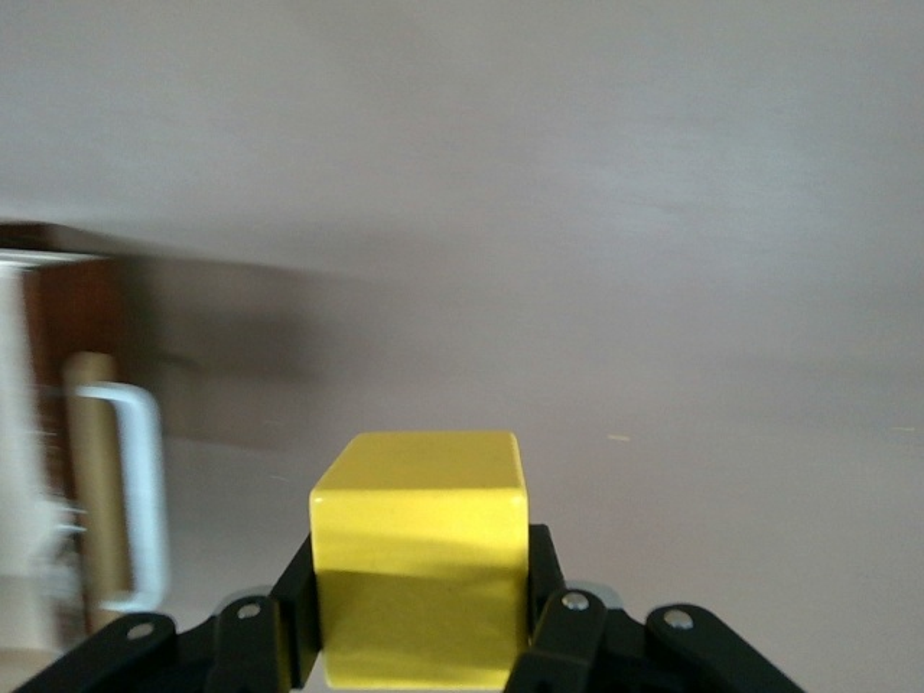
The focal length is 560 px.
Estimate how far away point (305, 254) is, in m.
0.474
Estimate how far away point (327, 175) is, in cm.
45.8
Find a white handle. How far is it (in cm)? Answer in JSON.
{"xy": [136, 407], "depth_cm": 35.0}
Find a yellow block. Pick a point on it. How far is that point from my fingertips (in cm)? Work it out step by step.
Where the fingertips would meet: at (428, 552), depth: about 16.4 cm
Yellow block: at (419, 513), depth: about 12.5 cm
Ahead = object depth - fingertip depth = 12.5 - 16.4 = -3.9 cm
Right of the fingertips: about 0.0 cm
Down from the fingertips: about -2.3 cm
Distance = sqrt(ahead^2 + right^2 + down^2) = sqrt((-3.9)^2 + 0.0^2 + (-2.3)^2) = 4.5 cm
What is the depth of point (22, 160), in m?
0.466
